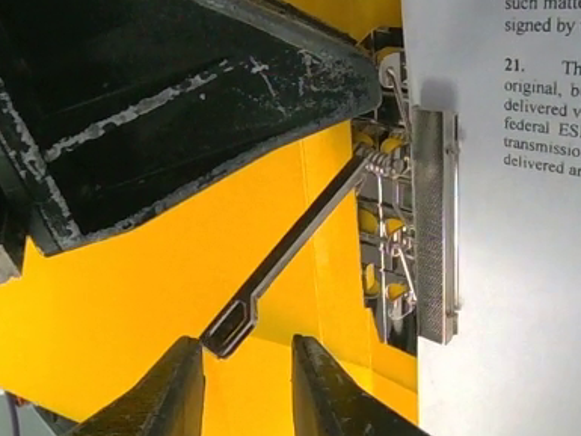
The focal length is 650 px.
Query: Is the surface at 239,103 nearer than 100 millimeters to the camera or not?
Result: no
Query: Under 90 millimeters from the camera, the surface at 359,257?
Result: no
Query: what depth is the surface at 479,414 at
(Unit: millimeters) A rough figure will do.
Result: 190 millimeters
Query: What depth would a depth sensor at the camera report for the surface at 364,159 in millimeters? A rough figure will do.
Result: 175 millimeters
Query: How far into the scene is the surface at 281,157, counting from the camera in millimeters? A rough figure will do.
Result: 205 millimeters
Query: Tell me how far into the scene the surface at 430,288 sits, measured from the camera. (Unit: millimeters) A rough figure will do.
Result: 181 millimeters
